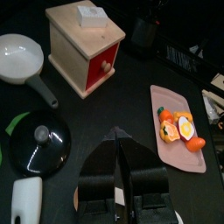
**What's the camera's distance to the black lid near (39, 149)?**
About 27.1 centimeters from the camera.

**Say how far the red box near (83, 44) is from pixel (31, 212).**
Straight line: 27.3 centimeters.

**Estimate how far from the lens pixel (44, 161) is.**
Somewhere near 26.9 centimeters.

**Could you estimate how far the red box near (83, 44) is from the camera?**
It's roughly 32.5 centimeters from the lens.

**Camera distance of pixel (72, 141)?**
I'd say 33.0 centimeters.

